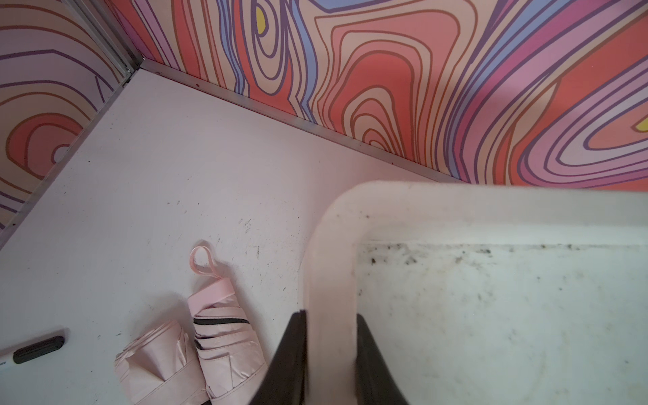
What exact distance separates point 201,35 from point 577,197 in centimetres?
45.0

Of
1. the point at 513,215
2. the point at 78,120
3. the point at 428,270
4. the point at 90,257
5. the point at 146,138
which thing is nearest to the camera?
the point at 513,215

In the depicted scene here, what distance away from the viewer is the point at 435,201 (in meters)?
0.081

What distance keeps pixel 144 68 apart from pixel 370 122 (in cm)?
42.4

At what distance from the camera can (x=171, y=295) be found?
0.994 feet

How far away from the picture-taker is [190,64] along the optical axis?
40.4cm

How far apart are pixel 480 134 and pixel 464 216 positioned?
335 mm

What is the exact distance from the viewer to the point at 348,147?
1.339ft

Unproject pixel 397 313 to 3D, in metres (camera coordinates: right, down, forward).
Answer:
(0.032, 0.047, 0.100)

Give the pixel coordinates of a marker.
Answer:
(35,348)

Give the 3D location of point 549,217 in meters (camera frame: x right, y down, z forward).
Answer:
(0.085, 0.007, 0.085)

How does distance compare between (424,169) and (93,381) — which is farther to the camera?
(424,169)

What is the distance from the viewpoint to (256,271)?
0.326 m

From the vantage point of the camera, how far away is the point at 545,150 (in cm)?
33.2

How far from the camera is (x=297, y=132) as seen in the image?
0.402m

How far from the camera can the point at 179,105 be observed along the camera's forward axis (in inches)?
15.19

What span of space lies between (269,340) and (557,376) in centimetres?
29.1

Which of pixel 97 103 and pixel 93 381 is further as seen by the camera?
pixel 97 103
